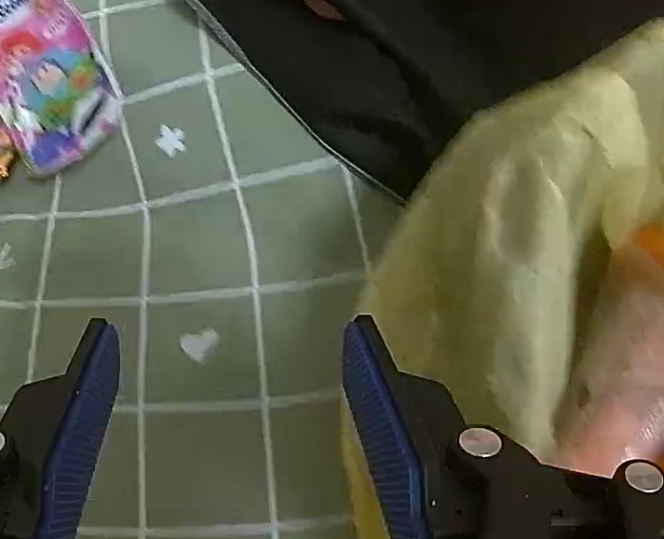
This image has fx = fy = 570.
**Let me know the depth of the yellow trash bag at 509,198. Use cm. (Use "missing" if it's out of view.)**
13 cm.

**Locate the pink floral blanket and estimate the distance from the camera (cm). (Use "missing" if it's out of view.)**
missing

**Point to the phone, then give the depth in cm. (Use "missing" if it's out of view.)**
missing

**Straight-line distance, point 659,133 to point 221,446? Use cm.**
18 cm.

